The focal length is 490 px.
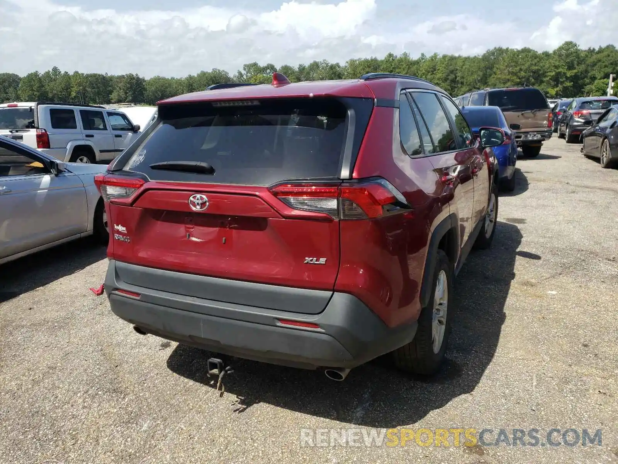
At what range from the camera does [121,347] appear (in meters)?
3.64

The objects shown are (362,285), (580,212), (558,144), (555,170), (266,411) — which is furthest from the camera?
(558,144)

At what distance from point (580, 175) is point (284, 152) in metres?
10.6

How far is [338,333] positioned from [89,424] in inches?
61.9

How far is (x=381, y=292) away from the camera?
2.36 meters

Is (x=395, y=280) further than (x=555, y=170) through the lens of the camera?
No

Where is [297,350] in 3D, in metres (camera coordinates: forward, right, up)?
(2.36, -0.05, -0.57)

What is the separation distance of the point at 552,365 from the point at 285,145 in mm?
2298

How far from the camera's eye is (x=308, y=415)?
9.20 feet

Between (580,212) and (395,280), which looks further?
(580,212)

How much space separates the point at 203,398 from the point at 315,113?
5.96 ft

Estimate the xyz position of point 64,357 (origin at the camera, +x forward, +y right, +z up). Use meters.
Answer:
(3.50, -1.74, -0.89)

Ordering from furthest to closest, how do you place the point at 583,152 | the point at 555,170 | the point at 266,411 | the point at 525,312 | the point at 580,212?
the point at 583,152, the point at 555,170, the point at 580,212, the point at 525,312, the point at 266,411

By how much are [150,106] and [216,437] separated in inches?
1130

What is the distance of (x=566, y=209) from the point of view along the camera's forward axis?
7.65 m

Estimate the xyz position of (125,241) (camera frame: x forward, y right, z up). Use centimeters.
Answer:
(281, -105, -5)

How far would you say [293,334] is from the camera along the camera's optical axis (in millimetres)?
2344

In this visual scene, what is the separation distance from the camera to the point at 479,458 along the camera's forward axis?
7.97ft

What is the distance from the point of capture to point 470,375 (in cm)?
315

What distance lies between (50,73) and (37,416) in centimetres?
8415

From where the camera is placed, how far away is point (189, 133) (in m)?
2.75

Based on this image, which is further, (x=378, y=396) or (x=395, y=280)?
(x=378, y=396)

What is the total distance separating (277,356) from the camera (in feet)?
8.01
